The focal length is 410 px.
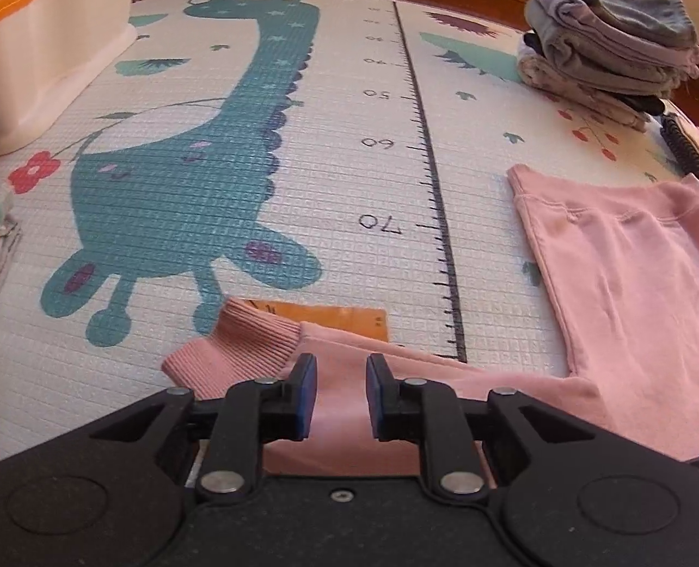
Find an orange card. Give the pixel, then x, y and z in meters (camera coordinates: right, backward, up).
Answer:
[335, 315], at (-0.007, -0.204, -0.016)

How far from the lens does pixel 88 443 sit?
0.062m

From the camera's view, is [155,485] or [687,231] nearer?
[155,485]

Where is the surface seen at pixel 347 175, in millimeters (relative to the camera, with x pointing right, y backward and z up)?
(-1, -273, 74)

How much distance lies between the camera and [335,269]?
0.225m

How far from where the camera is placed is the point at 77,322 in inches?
7.49

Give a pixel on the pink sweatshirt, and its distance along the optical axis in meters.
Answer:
(656, 299), 0.227 meters

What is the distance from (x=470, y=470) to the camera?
6.4 cm

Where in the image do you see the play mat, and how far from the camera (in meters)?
(341, 136), 0.302 meters

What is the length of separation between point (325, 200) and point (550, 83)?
1.216ft

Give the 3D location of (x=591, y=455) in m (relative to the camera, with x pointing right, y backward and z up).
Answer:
(0.046, -0.062, -0.033)

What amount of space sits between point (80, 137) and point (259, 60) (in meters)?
0.207

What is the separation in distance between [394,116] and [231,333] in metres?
0.246

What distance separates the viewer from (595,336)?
0.686 ft

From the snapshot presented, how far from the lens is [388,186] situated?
27.0cm

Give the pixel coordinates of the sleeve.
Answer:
(318, 360)

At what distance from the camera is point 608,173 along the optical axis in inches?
12.42

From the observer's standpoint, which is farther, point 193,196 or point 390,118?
point 390,118

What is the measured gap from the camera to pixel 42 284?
200 millimetres

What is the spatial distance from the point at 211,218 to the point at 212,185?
1.32 inches
